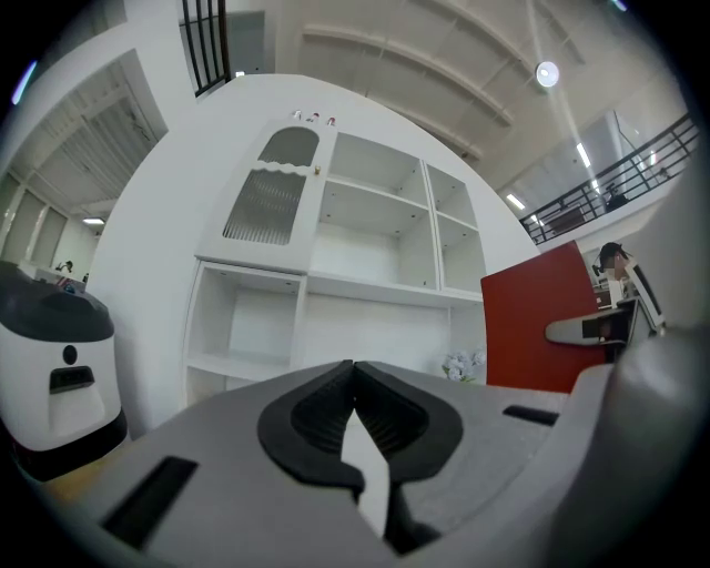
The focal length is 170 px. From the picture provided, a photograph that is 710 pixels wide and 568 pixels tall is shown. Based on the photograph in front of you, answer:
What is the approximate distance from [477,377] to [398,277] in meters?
0.550

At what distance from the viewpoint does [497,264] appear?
104.6 cm

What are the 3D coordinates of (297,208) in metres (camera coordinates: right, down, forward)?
(-0.152, -0.197, 0.421)

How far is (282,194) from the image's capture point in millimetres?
428

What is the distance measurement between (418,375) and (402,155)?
88.0 centimetres

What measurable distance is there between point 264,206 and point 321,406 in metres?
0.486

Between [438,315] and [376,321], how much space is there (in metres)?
0.331

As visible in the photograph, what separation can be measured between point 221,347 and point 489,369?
27.22 inches

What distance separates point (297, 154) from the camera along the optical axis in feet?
1.574

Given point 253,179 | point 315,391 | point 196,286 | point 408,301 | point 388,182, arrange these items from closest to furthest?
point 315,391 < point 196,286 < point 253,179 < point 408,301 < point 388,182

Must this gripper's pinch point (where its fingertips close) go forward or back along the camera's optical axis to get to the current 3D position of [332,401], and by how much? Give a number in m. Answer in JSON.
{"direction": "back", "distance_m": 0.030}

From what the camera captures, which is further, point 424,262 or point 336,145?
point 336,145

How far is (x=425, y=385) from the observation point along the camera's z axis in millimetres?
71

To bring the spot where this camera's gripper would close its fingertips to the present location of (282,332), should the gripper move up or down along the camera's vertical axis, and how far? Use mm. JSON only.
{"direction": "down", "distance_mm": 132}

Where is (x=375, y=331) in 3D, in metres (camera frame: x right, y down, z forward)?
(0.086, 0.204, 0.662)

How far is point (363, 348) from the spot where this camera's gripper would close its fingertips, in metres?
0.565

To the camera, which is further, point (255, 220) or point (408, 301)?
point (408, 301)

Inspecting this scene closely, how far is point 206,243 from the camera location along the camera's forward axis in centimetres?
34.3

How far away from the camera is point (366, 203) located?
22.83 inches

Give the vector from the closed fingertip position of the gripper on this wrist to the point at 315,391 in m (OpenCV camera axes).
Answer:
(-0.026, -0.002, -0.041)

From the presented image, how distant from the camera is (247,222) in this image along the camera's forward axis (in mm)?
387

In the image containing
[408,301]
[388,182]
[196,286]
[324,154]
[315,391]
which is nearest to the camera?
[315,391]

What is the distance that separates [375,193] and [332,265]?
12.71 inches

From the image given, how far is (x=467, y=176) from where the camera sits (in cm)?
125.6

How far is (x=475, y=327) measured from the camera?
616 millimetres

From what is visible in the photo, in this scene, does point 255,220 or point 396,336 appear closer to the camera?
point 255,220

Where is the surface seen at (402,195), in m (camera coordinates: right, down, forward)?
(0.252, -0.448, 0.813)
